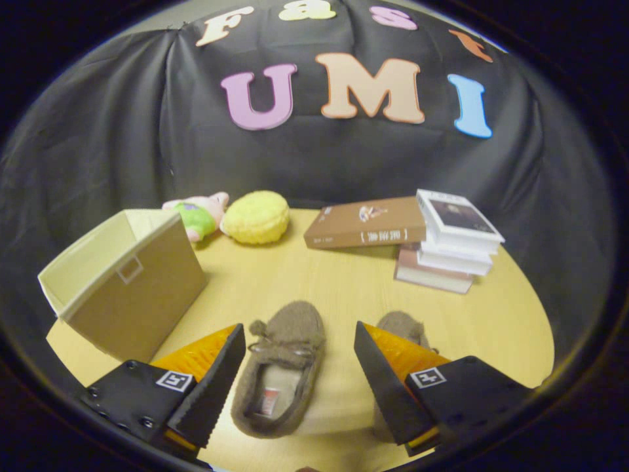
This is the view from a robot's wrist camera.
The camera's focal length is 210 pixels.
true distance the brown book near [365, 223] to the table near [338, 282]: 160 millimetres
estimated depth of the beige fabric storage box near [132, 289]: 199 millimetres
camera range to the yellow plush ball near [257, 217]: 468 millimetres
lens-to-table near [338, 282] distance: 398 millimetres
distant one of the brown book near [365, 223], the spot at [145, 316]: The brown book near [365, 223]
